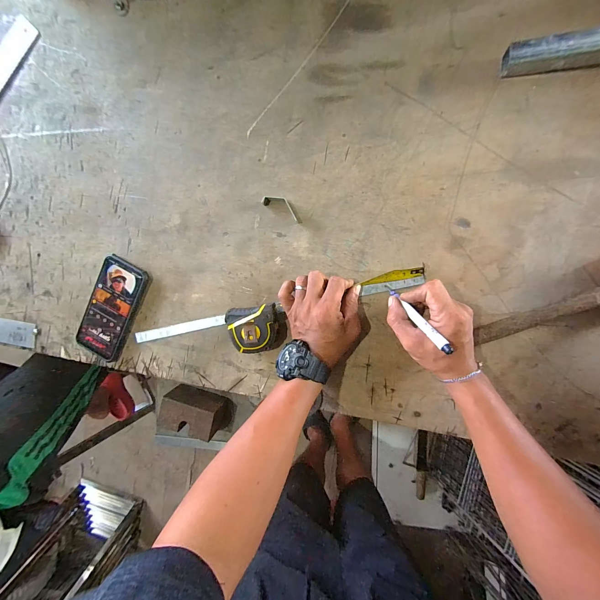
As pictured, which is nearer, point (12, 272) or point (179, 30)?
point (179, 30)

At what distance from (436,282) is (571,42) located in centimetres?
31.9

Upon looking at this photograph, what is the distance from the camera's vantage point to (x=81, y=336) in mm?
471

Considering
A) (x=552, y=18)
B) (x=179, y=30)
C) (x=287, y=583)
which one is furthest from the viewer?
(x=287, y=583)

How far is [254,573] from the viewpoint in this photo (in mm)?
485

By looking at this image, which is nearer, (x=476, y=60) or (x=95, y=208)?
(x=476, y=60)

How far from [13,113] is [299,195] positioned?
0.52 metres

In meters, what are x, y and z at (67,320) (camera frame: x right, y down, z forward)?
(-0.403, 0.035, 0.480)

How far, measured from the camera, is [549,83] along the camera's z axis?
34.8 centimetres

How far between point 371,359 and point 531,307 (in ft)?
0.73

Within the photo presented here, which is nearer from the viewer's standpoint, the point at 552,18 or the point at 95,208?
the point at 552,18

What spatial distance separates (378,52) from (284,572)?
2.731ft

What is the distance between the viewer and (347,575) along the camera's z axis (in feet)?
1.59

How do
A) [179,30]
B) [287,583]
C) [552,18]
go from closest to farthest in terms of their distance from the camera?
[552,18]
[179,30]
[287,583]

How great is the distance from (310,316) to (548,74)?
425mm

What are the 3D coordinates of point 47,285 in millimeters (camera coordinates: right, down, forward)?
(-441, -26, 482)

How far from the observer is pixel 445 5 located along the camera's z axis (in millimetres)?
361

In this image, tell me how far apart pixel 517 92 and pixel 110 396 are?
1.36 m

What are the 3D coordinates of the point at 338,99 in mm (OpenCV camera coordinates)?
(54, -283, 390)

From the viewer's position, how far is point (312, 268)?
41.2 centimetres

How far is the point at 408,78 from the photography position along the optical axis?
375 mm

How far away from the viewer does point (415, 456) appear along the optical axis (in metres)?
1.08

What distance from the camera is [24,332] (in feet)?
1.62
